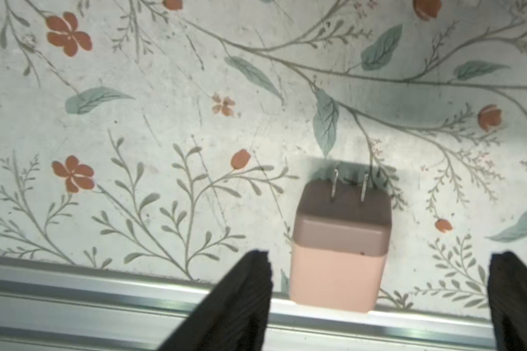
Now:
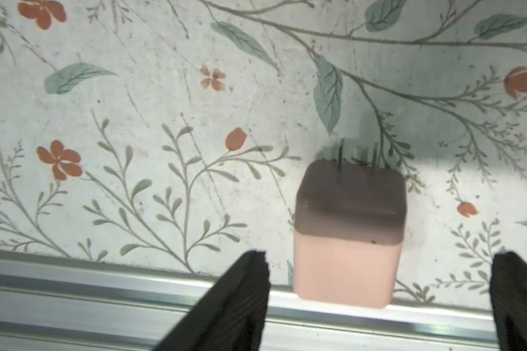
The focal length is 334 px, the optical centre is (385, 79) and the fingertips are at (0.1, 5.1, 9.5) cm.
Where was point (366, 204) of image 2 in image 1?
[356, 219]
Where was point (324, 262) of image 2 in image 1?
[318, 271]
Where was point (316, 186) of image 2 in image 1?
[313, 203]
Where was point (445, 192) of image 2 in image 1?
[425, 210]
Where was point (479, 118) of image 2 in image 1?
[455, 146]
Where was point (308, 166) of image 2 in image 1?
[305, 185]
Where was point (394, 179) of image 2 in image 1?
[380, 198]
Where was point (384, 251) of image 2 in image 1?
[371, 262]
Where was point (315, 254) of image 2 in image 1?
[310, 263]
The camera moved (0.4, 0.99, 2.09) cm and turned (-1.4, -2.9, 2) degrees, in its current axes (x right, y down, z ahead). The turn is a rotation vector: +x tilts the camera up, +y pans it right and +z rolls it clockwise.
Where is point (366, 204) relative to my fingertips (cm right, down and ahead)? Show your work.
In image 1: (356, 219)
Lens distortion: small
Without the rotation = (356, 219) rotated by (1.4, 2.9, -2) degrees = (378, 210)
Disparity in x = 378 − 366 = 12 px
Pixels from centre = 378 − 385 = -7 px
Depth = (focal length × move right − pixels from centre × move ahead) ÷ disparity = (334 × 0.4 − (-7) × 2.09) ÷ 12 = (133.6 − (-14.63)) ÷ 12 = 148.23 ÷ 12 = 12.4 cm
Right of the camera ≈ -0.7 cm
Down from the camera ≈ 4.3 cm
From the fingertips = (right, down, depth) − fingertips = (-0.7, 4.3, 12.4) − (0.1, 5.1, 9.5) = (-0.8, -0.8, 2.9) cm
If I closed now, would that point be between the fingertips? no
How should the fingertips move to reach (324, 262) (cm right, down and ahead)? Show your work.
In image 1: (318, 271)
Lens distortion: small
Without the rotation = (318, 271) rotated by (1.4, 2.9, -2) degrees = (343, 261)
Disparity in x = 343 − 324 = 19 px
Pixels from centre = 343 − 385 = -42 px
Depth = (focal length × move right − pixels from centre × move ahead) ÷ disparity = (334 × 0.4 − (-42) × 2.09) ÷ 19 = (133.6 − (-87.78)) ÷ 19 = 221.38 ÷ 19 = 11.7 cm
Right of the camera ≈ -2.1 cm
Down from the camera ≈ 6.0 cm
From the fingertips = (right, down, depth) − fingertips = (-2.1, 6.0, 11.7) − (0.1, 5.1, 9.5) = (-2.2, 0.9, 2.2) cm
If I closed now, would that point be between the fingertips? no
